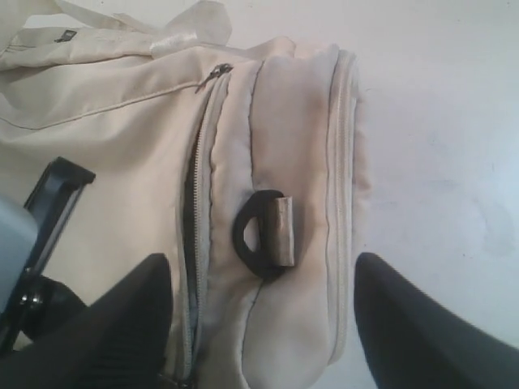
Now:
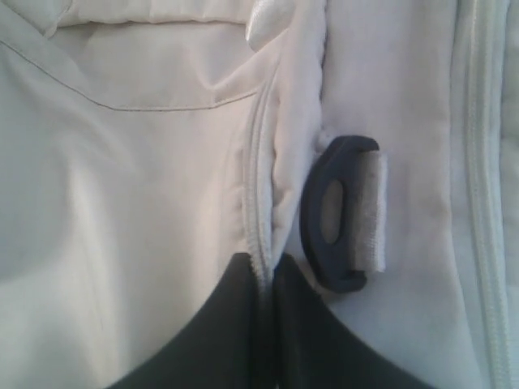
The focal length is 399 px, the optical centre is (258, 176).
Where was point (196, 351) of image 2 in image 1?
on the gripper
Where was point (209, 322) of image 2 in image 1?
on the gripper
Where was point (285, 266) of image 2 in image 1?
on the gripper
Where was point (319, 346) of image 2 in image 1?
on the gripper
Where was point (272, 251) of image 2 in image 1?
moved
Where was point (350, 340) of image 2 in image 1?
on the gripper
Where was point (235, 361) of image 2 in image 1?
on the gripper
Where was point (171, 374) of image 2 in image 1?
on the gripper
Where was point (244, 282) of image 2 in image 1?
on the gripper
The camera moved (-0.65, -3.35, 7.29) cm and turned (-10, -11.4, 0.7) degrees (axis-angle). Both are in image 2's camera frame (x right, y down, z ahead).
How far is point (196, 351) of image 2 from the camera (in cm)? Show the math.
In image 1: it moves with the camera, so can't triangulate
Estimated depth ≈ 7.0 cm
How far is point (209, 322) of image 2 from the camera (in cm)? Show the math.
In image 1: it moves with the camera, so can't triangulate
Estimated depth ≈ 8.1 cm
